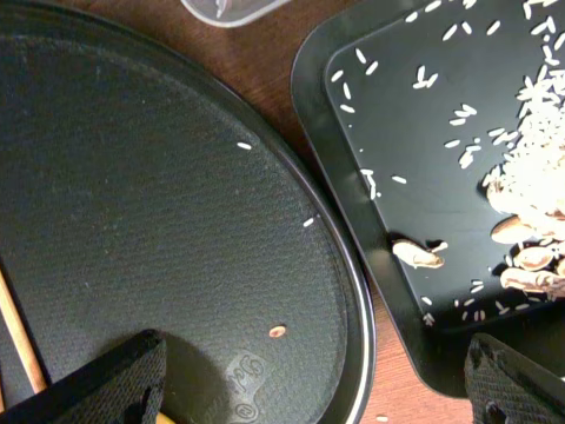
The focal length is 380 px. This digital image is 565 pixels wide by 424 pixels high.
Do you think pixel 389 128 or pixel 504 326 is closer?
pixel 389 128

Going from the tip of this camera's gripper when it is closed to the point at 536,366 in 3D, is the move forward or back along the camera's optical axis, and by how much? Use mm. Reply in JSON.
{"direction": "back", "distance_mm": 26}

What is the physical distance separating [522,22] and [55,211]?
25.9cm

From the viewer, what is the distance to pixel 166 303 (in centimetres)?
24.3

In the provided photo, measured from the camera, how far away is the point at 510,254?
0.189 m

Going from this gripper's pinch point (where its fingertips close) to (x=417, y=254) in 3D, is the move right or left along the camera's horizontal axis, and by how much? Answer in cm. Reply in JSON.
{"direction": "right", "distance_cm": 6.3}

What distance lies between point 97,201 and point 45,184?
0.031 meters

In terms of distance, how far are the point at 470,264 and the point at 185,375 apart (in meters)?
0.196

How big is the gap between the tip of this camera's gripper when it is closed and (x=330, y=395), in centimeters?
17.4

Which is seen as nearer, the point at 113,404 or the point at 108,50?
the point at 113,404

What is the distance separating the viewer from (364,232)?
0.186m

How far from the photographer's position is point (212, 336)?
0.807 feet

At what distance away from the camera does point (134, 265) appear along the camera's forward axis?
0.778ft

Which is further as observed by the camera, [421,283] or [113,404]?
[421,283]

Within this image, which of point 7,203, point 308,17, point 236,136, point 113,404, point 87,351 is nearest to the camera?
point 113,404

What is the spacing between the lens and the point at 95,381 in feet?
0.232

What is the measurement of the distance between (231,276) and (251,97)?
102 mm

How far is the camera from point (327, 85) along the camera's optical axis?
17.6 centimetres

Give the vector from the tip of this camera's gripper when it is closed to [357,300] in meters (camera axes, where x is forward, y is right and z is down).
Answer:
(0.101, 0.031, 0.011)

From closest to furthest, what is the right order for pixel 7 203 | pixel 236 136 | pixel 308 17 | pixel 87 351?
pixel 308 17 < pixel 236 136 < pixel 7 203 < pixel 87 351

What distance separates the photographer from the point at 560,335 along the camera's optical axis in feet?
0.594

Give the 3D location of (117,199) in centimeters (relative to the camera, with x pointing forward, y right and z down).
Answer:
(22.2, -9.2, -0.7)

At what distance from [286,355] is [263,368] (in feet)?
0.066

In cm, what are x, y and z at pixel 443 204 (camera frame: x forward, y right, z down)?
(18.7, 8.1, -0.4)

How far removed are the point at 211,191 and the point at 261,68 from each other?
2.71 inches

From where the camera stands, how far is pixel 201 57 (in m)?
0.183

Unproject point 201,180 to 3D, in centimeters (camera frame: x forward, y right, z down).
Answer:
(20.7, -4.2, -1.7)
